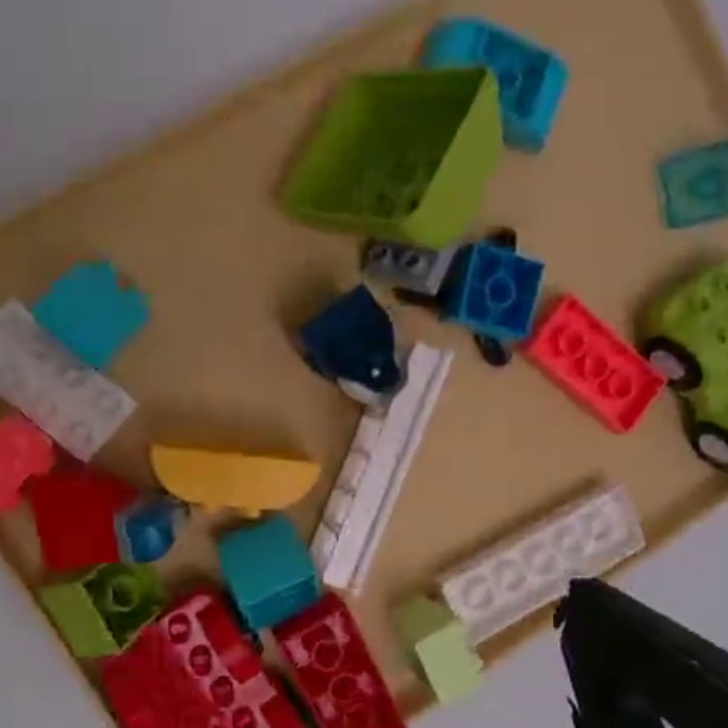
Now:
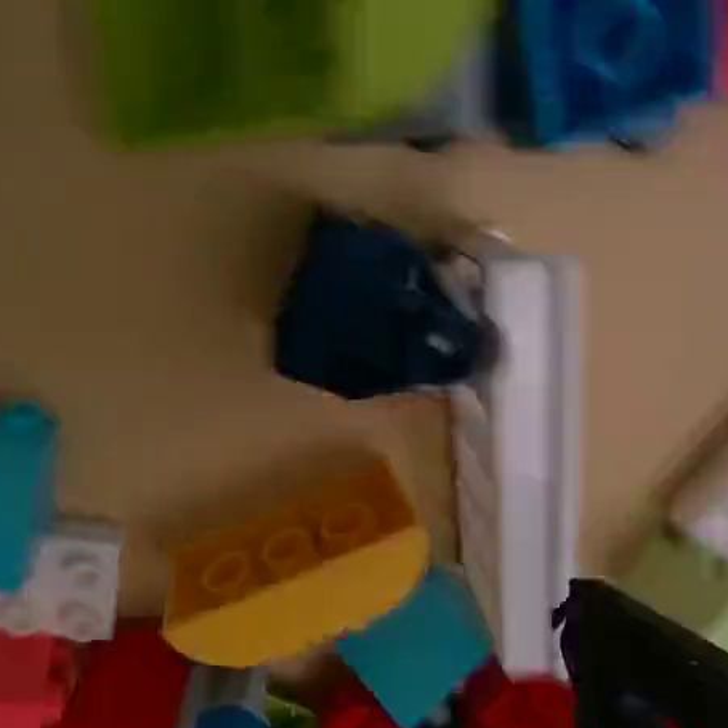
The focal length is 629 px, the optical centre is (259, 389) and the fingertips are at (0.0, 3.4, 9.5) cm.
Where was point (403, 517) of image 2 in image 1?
[304, 458]
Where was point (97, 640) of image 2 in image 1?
[78, 459]
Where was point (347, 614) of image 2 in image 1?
[250, 498]
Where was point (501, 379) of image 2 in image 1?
[397, 397]
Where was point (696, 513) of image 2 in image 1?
[454, 586]
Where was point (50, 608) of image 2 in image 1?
[67, 419]
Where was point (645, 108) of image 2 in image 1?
[497, 327]
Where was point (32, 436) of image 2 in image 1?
[136, 311]
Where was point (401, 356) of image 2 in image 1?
[358, 361]
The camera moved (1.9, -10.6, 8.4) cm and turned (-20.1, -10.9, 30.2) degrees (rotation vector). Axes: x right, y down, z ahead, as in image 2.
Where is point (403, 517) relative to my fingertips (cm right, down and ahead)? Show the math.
In image 1: (304, 458)
Lens distortion: small
Without the rotation = (304, 458) rotated by (20.1, 10.9, -30.2) degrees = (397, 175)
Disparity in y = 175 - 517 = -342 px
Pixels from centre = 175 - 389 = -214 px
Depth = (focal length × move down - pixels from centre × move ahead) / disparity = (629 × (-10.6) - (-214) × 8.4) / (-342) = (-6667.4 - (-1797.6)) / (-342) = -4869.8 / (-342) = 14.2 cm
Right of the camera = (x - centre x) × depth / focal length = (403 - 259) × 14.2 / 629 = 3.3 cm
Down from the camera = (y - centre y) × depth / focal length = (517 - 389) × 14.2 / 629 = 2.9 cm
From the fingertips = (right, down, depth) - fingertips = (3.3, 2.9, 14.2) - (0.0, 3.4, 9.5) = (3.3, -0.5, 4.7) cm
If I closed now, would that point be between the fingertips? no
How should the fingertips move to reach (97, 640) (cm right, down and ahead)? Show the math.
In image 1: (78, 459)
Lens distortion: small
Without the rotation = (78, 459) rotated by (20.1, 10.9, -30.2) degrees = (199, 296)
Disparity in y = 296 - 640 = -344 px
Pixels from centre = 296 - 389 = -93 px
Depth = (focal length × move down - pixels from centre × move ahead) / disparity = (629 × (-10.6) - (-93) × 8.4) / (-344) = (-6667.4 - (-781.2)) / (-344) = -5886.2 / (-344) = 17.1 cm
Right of the camera = (x - centre x) × depth / focal length = (97 - 259) × 17.1 / 629 = -4.4 cm
Down from the camera = (y - centre y) × depth / focal length = (640 - 389) × 17.1 / 629 = 6.8 cm
From the fingertips = (right, down, depth) - fingertips = (-4.4, 6.8, 17.1) - (0.0, 3.4, 9.5) = (-4.4, 3.4, 7.6) cm
If I closed now, would that point be between the fingertips? no
